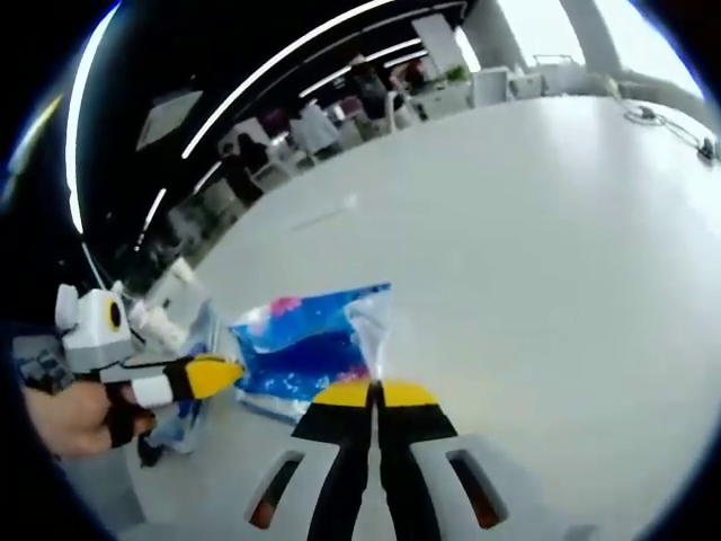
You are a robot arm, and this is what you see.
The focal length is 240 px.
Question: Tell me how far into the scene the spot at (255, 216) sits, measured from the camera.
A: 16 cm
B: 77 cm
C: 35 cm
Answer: B

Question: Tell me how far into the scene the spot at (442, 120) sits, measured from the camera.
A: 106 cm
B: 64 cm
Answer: B

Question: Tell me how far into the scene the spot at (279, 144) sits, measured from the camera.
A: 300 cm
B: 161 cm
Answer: A

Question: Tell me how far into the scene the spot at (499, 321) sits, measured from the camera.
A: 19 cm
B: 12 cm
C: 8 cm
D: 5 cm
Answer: B

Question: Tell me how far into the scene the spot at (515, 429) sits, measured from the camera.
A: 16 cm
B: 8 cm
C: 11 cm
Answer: B

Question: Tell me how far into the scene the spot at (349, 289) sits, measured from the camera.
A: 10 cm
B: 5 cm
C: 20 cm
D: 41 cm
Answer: C

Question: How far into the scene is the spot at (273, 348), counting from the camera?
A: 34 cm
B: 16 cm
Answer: B

